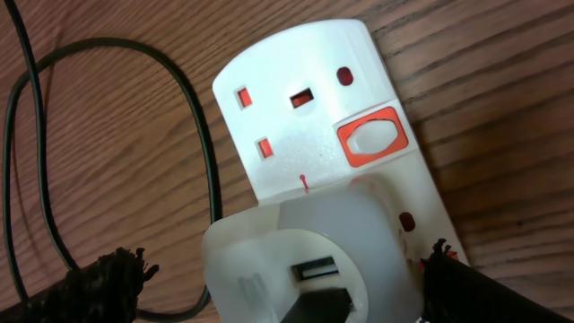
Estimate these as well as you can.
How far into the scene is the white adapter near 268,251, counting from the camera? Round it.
~8 centimetres
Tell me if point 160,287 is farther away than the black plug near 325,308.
Yes
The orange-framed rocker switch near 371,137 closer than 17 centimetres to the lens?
Yes
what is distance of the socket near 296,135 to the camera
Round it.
~11 centimetres
